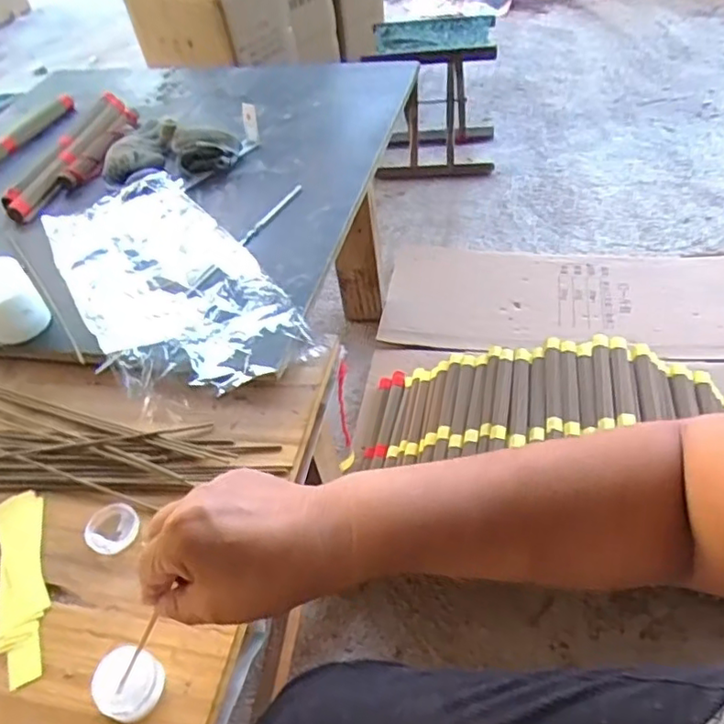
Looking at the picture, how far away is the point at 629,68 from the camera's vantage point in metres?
1.944

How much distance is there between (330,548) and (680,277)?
1118 millimetres

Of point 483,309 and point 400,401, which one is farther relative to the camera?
point 483,309

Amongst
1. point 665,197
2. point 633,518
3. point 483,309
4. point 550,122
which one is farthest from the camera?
point 550,122

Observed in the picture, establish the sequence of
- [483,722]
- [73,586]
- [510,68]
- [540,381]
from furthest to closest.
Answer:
[510,68]
[540,381]
[73,586]
[483,722]

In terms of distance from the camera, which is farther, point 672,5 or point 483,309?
point 672,5

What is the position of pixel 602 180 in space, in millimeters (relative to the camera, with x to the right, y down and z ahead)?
(581, -439, 1476)

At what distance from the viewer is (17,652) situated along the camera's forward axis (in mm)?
403

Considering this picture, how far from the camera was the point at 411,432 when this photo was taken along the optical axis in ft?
3.299

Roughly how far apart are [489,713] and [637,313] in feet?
3.018

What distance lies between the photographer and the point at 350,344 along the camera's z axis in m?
1.148

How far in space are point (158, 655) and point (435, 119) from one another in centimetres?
160.6

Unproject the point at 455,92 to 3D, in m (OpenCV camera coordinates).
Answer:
(0.249, -0.723, 1.637)

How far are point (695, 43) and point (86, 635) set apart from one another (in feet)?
7.708

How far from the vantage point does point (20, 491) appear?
494mm

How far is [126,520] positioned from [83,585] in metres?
0.052

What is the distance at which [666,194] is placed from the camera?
1.367 meters

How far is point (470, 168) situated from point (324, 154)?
85.0 cm

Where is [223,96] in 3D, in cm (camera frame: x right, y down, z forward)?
(-22.9, -43.8, 100.9)

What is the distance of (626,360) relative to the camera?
86.0cm

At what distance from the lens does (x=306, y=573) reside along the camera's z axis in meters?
0.282

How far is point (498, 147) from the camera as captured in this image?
1.681m

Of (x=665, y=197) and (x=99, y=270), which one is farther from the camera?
(x=665, y=197)
